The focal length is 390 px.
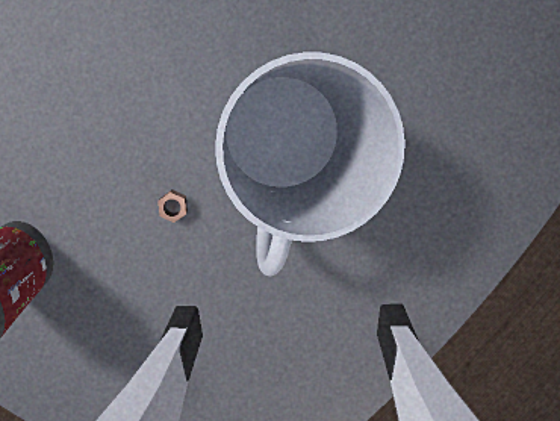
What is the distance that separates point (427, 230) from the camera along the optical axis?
12.10 inches

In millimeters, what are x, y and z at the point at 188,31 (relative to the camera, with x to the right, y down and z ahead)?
(-63, -125, 245)

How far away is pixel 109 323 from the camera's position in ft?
0.96

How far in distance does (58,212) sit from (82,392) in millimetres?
179

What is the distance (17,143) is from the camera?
0.25 m

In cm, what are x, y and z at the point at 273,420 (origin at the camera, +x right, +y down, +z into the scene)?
(-0.8, 20.7, 34.3)

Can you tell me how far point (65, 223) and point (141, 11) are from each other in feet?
0.54

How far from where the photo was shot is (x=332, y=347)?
32.7 centimetres

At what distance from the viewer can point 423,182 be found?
0.29m

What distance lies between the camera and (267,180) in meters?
0.28

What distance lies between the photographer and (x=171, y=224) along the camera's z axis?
0.28m

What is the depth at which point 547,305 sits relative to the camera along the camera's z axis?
1.21 meters
